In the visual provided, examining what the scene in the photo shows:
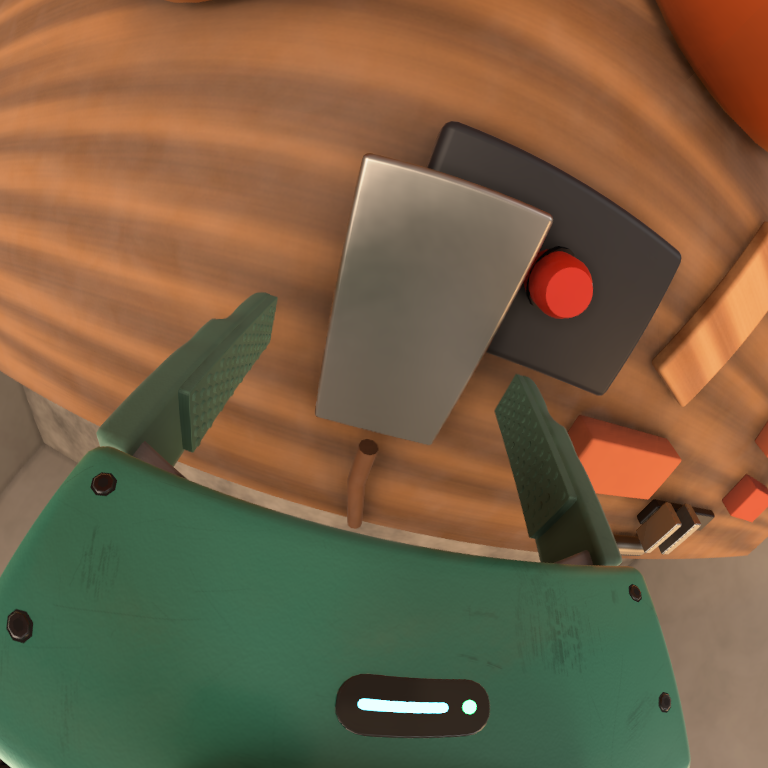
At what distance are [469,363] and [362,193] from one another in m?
0.086

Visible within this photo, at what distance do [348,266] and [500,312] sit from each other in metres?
0.063

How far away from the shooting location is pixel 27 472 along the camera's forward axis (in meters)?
1.350

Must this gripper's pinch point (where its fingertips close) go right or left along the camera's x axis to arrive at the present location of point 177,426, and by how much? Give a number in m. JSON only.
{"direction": "left", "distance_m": 0.058}

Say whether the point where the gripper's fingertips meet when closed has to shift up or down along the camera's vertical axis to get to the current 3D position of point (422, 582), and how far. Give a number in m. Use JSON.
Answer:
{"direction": "down", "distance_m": 0.039}

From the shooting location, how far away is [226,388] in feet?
0.337

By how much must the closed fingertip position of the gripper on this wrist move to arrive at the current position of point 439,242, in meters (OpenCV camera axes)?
(0.015, -0.039, -0.028)

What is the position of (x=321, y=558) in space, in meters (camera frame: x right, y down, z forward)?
(-0.008, 0.023, 0.042)

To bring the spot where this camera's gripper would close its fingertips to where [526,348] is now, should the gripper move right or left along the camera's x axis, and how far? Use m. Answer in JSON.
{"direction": "right", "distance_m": 0.061}

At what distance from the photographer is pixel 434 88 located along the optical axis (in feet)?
0.379

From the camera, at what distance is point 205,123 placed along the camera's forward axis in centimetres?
12.5

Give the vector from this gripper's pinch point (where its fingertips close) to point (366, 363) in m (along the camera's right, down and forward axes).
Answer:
(-0.012, 0.002, 0.016)

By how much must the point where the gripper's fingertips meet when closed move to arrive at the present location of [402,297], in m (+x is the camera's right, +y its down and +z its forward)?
(0.003, -0.023, -0.010)

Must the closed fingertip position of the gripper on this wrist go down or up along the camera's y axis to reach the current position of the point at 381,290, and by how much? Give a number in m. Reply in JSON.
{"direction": "up", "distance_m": 0.025}

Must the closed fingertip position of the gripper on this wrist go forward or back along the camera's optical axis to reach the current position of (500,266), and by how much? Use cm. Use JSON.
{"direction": "back", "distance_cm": 2.6}

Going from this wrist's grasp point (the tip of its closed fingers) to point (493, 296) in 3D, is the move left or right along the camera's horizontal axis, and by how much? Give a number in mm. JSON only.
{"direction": "right", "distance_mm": 38}

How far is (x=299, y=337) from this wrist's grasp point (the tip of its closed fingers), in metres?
0.068

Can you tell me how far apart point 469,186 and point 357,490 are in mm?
190

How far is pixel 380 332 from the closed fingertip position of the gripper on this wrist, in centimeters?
1.3

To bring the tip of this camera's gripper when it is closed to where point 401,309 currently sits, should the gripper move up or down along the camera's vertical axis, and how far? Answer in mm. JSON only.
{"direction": "up", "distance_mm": 19}
